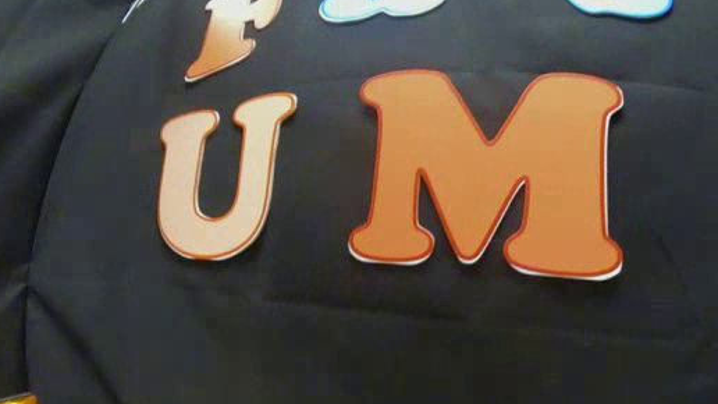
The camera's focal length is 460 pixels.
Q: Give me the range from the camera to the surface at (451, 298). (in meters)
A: 0.494 m
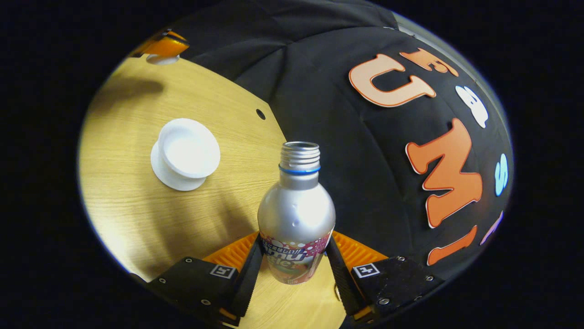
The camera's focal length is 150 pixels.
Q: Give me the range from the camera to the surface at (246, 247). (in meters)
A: 0.094 m
